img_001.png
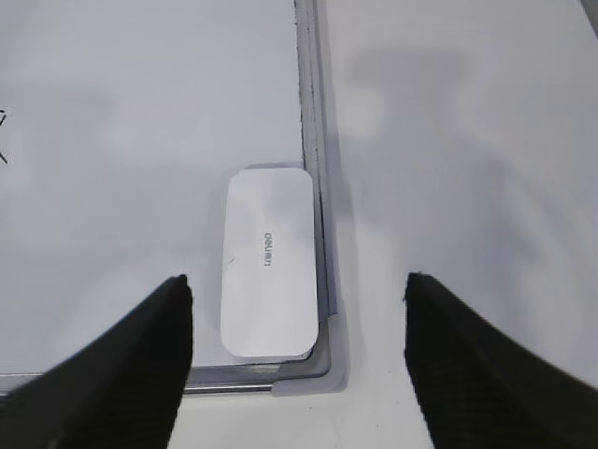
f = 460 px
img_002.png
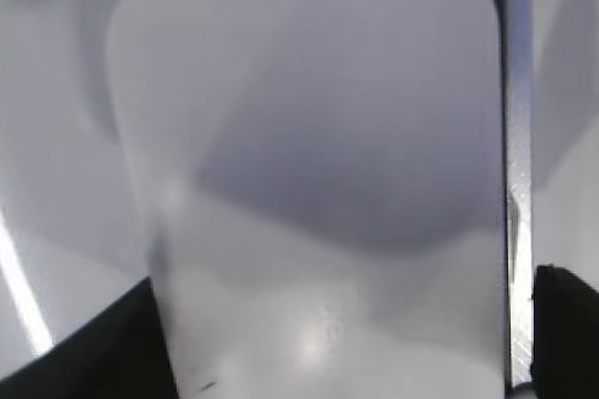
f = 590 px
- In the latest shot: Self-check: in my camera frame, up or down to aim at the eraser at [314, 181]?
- It has to go up to point at the eraser at [314, 181].
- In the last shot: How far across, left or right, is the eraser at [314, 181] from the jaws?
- 0.7 centimetres to the left, more or less.
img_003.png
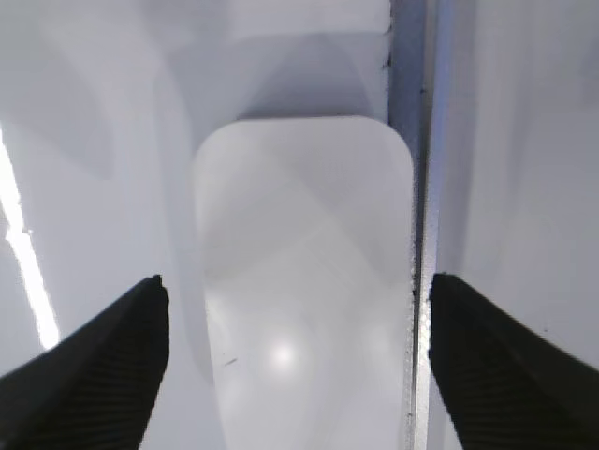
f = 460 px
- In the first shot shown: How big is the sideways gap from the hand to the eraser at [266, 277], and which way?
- Just about 1.7 centimetres to the left.
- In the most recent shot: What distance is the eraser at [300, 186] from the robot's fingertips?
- approx 3.5 centimetres
